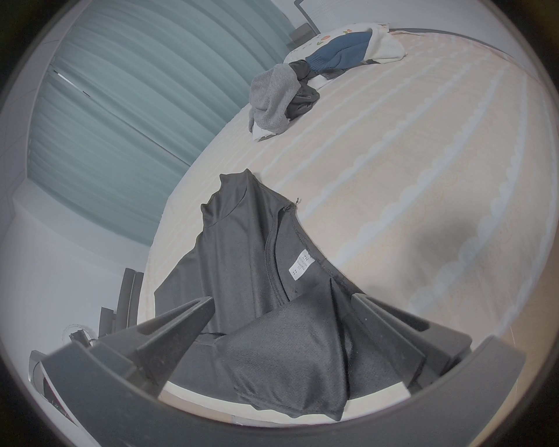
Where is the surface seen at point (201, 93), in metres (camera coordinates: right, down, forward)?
(-0.687, -1.157, 0.981)

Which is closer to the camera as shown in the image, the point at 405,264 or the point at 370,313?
the point at 370,313

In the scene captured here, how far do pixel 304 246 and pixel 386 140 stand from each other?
17.8 cm

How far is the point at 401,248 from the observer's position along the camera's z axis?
11.0 centimetres

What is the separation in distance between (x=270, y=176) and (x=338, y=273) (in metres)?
0.210

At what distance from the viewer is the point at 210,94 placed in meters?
1.016

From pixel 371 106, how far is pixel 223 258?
0.376m

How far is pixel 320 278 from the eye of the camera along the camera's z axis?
141mm

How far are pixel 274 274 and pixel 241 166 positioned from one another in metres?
0.313

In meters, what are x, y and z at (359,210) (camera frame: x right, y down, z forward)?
(0.086, -0.014, 0.150)

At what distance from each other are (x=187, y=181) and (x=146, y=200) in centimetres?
120.0

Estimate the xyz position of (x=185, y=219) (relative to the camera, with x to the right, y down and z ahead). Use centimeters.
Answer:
(-36.3, -1.5, 52.4)

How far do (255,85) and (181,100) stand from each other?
1.279 m

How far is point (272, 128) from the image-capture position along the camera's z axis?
0.319m

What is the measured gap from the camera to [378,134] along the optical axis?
0.168 metres

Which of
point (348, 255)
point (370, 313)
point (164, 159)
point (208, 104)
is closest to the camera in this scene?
point (370, 313)

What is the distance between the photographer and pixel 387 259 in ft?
0.377

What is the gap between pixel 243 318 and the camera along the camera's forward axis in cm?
17.7

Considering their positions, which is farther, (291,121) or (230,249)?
(291,121)

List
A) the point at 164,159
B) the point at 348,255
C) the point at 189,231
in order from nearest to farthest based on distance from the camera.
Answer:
the point at 348,255
the point at 189,231
the point at 164,159

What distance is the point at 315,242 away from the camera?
16.9cm

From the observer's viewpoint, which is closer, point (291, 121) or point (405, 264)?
point (405, 264)

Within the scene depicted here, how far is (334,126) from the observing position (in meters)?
0.229
